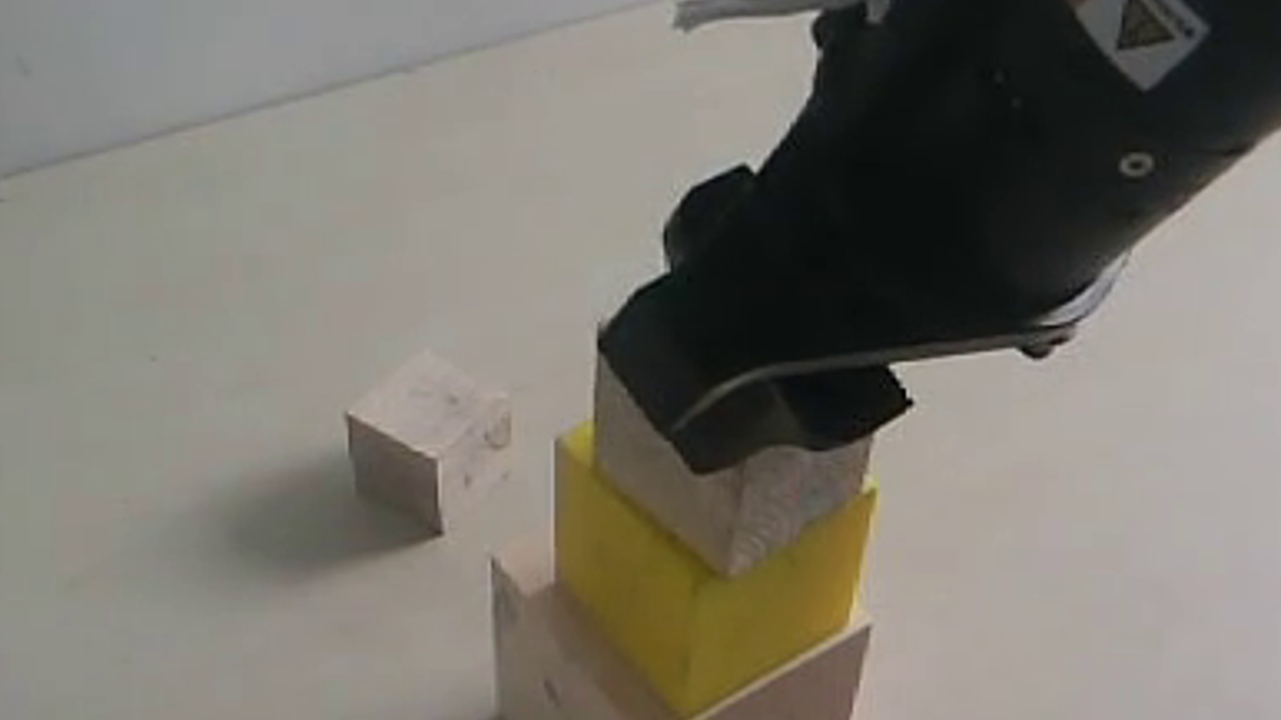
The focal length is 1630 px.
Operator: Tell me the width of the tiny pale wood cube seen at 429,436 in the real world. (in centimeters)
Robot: 5.3 centimeters
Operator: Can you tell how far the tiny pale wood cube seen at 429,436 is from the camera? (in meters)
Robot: 0.549 meters
